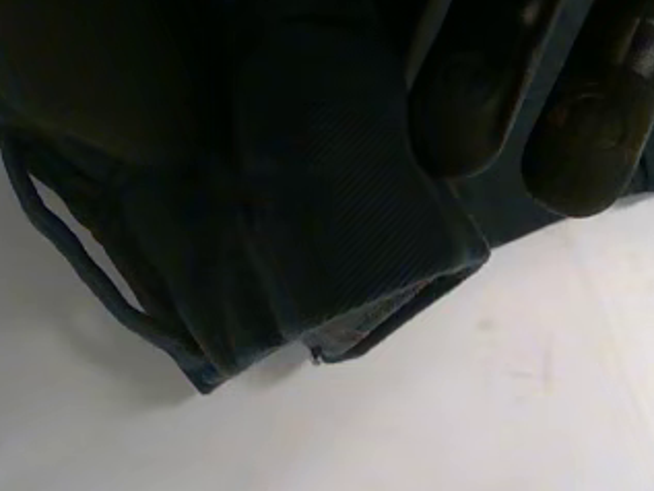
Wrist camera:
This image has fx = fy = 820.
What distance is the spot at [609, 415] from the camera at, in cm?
about 24.8 cm
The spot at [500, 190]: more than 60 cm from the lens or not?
no
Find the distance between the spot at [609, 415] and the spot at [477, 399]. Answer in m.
about 0.054 m
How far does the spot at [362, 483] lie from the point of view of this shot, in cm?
about 19.5 cm
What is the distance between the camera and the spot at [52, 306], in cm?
about 16.5 cm
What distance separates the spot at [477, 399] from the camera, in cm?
about 22.0 cm
